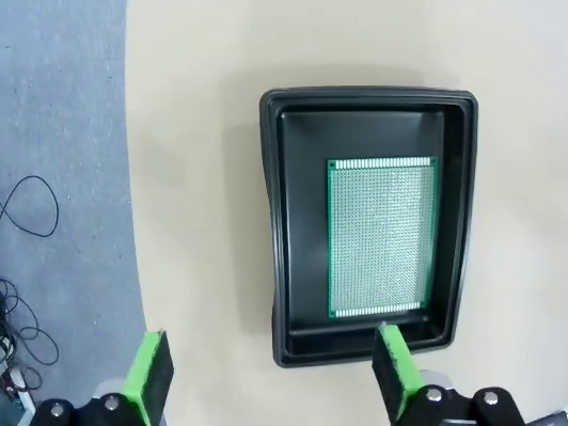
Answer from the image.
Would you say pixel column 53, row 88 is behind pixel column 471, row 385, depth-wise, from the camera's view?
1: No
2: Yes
2
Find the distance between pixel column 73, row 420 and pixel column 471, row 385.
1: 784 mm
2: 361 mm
2
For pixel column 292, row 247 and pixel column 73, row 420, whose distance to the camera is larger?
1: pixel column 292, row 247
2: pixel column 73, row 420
1
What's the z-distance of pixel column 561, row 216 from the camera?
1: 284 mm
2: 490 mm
1
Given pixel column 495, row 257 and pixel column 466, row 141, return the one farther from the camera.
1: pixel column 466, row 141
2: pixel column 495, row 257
2
